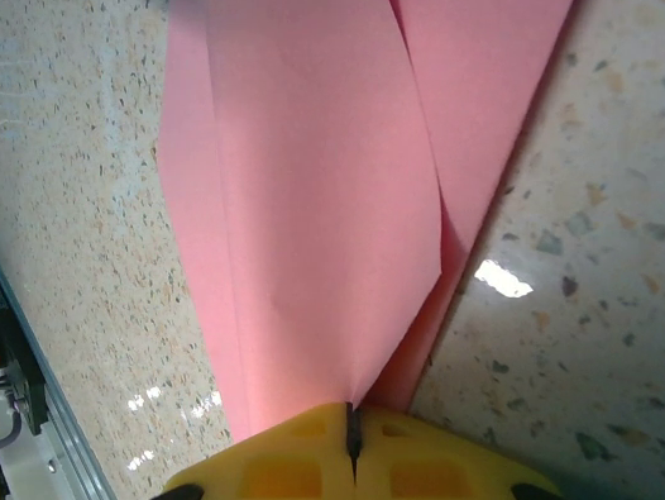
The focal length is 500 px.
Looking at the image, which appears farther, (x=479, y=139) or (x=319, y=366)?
(x=319, y=366)

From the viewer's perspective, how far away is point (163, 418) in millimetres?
182

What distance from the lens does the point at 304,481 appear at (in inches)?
2.82

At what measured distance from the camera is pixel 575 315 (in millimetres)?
59

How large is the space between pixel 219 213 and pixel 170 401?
0.089m

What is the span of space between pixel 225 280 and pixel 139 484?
6.18 inches

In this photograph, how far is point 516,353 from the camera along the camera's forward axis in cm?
6.7

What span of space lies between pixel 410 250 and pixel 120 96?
4.55 inches

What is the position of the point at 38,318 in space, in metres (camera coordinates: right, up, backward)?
(-0.189, -0.044, -0.323)

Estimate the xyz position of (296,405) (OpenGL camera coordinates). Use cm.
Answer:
(-0.7, -3.0, -9.6)

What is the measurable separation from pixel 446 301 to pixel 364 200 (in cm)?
2.0

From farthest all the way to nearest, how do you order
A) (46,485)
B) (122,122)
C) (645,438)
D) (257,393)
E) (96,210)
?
1. (46,485)
2. (96,210)
3. (122,122)
4. (257,393)
5. (645,438)

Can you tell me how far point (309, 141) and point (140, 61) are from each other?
0.080 m

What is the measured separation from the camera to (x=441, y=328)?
7.6 cm

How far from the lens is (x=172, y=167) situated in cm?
13.0

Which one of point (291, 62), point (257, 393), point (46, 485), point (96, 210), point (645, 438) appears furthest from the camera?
point (46, 485)

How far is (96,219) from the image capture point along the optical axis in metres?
0.190

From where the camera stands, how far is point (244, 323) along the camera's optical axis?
0.321 ft

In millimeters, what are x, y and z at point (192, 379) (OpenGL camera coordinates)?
(-43, -40, -153)

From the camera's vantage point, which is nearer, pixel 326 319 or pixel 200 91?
pixel 326 319

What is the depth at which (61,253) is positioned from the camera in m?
0.242

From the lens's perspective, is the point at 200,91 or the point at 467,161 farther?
the point at 200,91

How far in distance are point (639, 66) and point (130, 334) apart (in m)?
0.183
